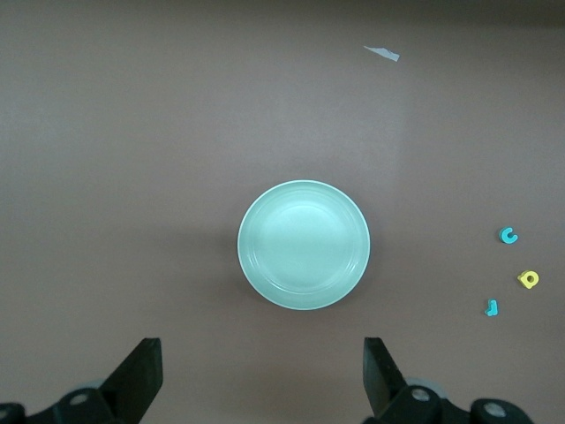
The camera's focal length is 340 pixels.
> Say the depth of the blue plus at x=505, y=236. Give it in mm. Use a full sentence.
Relative to the camera, the blue plus at x=505, y=236 sits at a depth of 528 millimeters.
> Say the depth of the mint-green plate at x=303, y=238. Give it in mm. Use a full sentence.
Relative to the camera, the mint-green plate at x=303, y=238 sits at a depth of 533 millimeters.
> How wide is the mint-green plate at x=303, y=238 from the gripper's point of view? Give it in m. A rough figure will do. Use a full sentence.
The true width of the mint-green plate at x=303, y=238 is 0.20 meters.
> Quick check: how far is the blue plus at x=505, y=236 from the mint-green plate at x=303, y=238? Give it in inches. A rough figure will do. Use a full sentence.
The straight-line distance between the blue plus at x=505, y=236 and the mint-green plate at x=303, y=238 is 12 inches.
